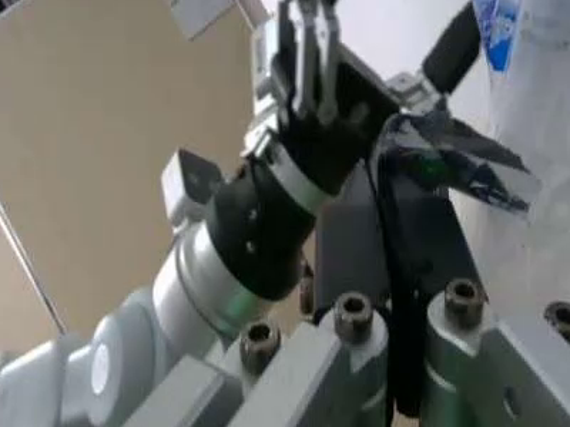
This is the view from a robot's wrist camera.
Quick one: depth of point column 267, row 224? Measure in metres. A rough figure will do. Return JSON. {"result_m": 0.27}
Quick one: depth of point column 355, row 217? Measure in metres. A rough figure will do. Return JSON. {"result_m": 0.13}
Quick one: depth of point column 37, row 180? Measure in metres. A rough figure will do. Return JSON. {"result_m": 2.21}
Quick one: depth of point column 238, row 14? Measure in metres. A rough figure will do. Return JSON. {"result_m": 2.41}
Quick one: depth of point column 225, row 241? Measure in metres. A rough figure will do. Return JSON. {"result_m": 0.28}
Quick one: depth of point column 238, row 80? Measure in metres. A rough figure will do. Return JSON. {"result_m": 2.38}
